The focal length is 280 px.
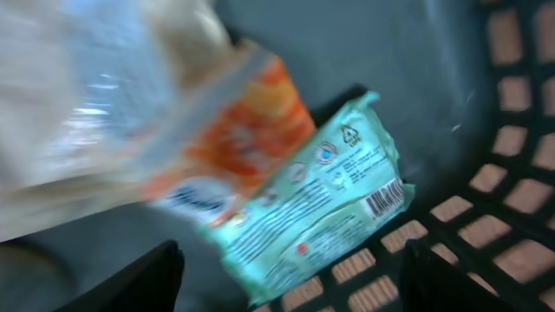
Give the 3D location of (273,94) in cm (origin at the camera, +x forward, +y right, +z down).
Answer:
(12.4, -0.2, -2.7)

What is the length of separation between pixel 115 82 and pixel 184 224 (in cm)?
9.2

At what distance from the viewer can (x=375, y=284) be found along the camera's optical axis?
15.4cm

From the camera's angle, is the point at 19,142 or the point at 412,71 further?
the point at 412,71

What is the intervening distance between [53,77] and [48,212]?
2.70 inches

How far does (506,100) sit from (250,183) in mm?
147

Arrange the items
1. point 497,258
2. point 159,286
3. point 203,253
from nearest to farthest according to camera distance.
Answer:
1. point 159,286
2. point 497,258
3. point 203,253

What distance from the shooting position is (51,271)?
0.163 metres

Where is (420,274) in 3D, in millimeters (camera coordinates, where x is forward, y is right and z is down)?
(68, 35, 29)

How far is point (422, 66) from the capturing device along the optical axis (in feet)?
0.521

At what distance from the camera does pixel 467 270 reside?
13.8cm

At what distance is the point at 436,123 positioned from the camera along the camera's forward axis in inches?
6.73

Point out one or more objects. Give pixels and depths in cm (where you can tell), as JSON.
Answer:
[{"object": "mint-green soft plastic packet", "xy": [321, 208], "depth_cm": 14.8}, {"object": "black barcode", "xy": [384, 199], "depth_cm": 15.8}, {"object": "clear crinkly bag", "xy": [95, 95]}, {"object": "dark grey plastic basket", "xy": [512, 173], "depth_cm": 15.4}]

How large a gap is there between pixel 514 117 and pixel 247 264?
167mm

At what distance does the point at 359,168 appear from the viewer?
0.147 metres

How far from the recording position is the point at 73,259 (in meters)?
0.167

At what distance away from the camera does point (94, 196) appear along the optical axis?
136 mm

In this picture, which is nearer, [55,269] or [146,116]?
[146,116]
